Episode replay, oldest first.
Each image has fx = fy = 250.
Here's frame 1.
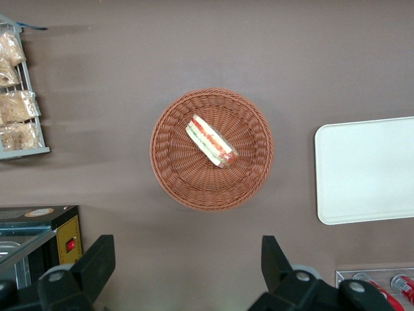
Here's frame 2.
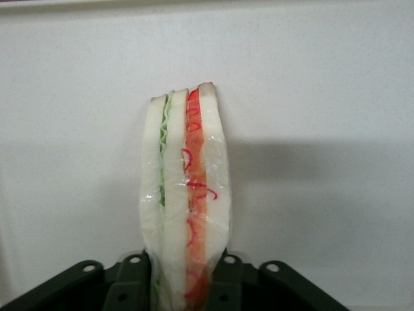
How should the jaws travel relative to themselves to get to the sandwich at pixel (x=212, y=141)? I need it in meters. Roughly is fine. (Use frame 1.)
Right 0.02 metres, up 0.03 metres and forward 0.39 metres
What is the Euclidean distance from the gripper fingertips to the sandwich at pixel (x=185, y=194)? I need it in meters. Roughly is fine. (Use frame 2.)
0.05 metres
